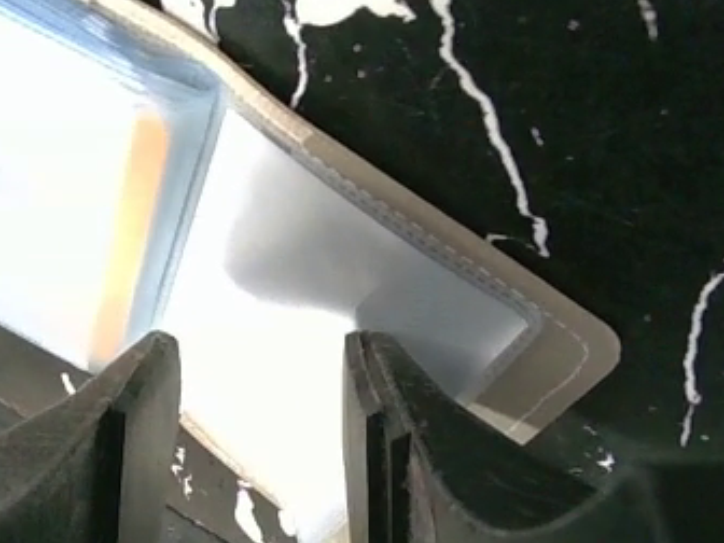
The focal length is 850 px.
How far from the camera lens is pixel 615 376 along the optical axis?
135 mm

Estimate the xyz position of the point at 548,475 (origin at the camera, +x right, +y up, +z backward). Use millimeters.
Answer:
(18, -20, -84)

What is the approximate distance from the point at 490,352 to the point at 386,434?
50 mm

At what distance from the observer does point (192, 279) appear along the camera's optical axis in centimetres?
17.6

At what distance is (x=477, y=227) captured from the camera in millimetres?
131

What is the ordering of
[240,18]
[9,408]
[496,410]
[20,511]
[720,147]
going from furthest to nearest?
[9,408]
[496,410]
[240,18]
[720,147]
[20,511]

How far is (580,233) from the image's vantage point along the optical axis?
0.400 ft

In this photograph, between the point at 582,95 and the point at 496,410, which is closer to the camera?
the point at 582,95

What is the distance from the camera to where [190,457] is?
0.781ft

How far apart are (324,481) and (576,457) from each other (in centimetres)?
6.8

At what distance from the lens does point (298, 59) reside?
12.8 centimetres

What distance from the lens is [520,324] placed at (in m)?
0.14

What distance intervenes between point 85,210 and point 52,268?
28mm

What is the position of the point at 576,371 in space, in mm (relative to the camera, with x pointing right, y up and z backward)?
(34, -16, -139)

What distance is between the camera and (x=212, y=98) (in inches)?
5.58

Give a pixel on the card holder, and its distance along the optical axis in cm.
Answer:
[24, 113], 16.5 cm

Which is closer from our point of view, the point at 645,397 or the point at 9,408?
the point at 645,397

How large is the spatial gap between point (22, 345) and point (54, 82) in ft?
0.40
